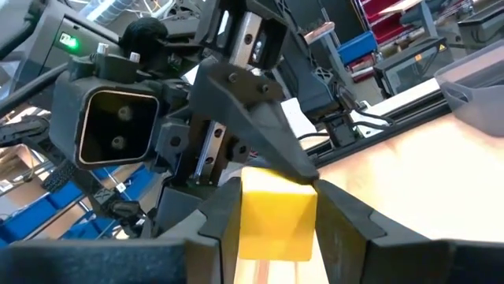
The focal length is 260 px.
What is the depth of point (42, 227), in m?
2.79
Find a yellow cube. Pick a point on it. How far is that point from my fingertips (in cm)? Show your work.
Where the fingertips would meet: pixel (277, 187), depth: about 10.9 cm
Yellow cube: pixel (279, 201), depth: about 9.8 cm
Ahead = object depth - fingertip depth = 9.8 - 10.9 = -1.1 cm
Right of the fingertips: about 0.0 cm
Down from the fingertips: about 0.4 cm
Total distance = sqrt(ahead^2 + right^2 + down^2) = sqrt((-1.1)^2 + 0.0^2 + 0.4^2) = 1.2 cm
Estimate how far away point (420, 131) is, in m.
0.46
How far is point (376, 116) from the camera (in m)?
0.52
